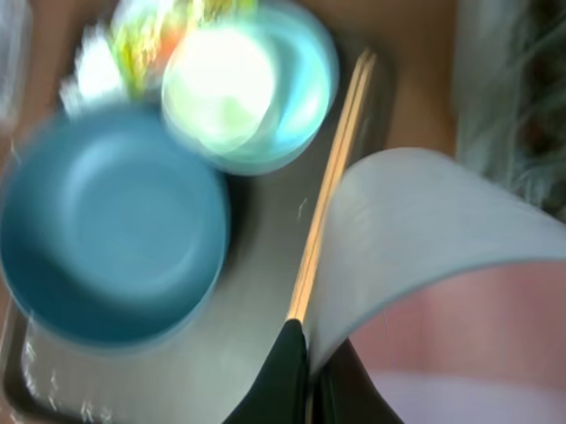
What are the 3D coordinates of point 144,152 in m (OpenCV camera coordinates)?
(-0.124, -0.053, 0.350)

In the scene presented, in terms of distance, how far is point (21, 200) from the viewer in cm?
33.9

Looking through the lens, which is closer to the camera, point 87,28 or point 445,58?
point 445,58

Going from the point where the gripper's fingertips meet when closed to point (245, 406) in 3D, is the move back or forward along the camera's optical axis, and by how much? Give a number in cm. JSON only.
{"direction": "back", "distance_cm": 3.8}

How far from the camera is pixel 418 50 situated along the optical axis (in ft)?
1.065

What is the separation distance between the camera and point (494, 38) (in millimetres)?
301

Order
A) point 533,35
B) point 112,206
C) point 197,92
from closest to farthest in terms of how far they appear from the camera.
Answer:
1. point 197,92
2. point 533,35
3. point 112,206

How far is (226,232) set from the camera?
30.7 cm

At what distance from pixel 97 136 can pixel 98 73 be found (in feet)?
0.175

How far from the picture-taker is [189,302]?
0.337 metres

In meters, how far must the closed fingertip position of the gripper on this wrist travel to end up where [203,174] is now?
0.244

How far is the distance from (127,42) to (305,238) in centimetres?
22.4

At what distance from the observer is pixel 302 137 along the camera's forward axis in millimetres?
310

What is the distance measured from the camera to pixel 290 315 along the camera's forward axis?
1.100 feet

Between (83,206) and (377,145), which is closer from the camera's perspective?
(377,145)

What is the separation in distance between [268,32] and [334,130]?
96mm

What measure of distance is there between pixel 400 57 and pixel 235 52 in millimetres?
154

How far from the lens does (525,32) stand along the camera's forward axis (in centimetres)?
29.8

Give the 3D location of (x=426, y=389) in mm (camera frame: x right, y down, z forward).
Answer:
(47, 58, 122)

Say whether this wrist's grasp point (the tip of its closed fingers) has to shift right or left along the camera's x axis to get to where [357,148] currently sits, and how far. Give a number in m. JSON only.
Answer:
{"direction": "right", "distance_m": 0.060}

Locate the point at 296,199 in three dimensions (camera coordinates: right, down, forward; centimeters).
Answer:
(1.2, -1.1, 33.8)

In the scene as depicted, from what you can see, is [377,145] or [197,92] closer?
[197,92]

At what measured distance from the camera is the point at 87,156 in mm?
350

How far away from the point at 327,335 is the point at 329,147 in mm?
270

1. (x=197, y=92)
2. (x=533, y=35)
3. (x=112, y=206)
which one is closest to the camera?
(x=197, y=92)

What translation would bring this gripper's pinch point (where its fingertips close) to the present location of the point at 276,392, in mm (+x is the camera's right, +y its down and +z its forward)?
(-6, -6, -35)

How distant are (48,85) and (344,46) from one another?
287 mm
